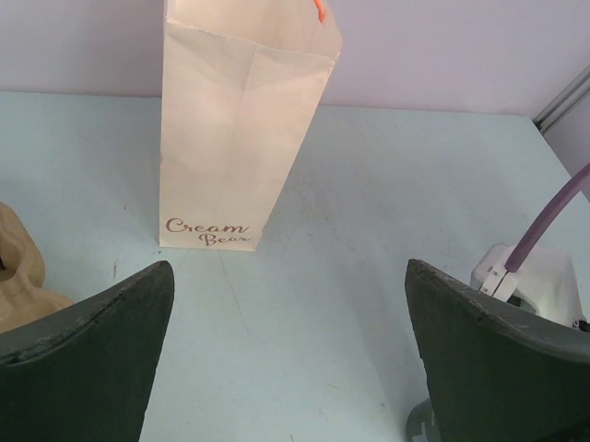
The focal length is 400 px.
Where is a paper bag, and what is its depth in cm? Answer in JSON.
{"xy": [252, 50], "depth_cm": 26.1}
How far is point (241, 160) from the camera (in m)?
0.345
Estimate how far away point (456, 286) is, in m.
0.113
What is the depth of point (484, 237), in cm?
59.2
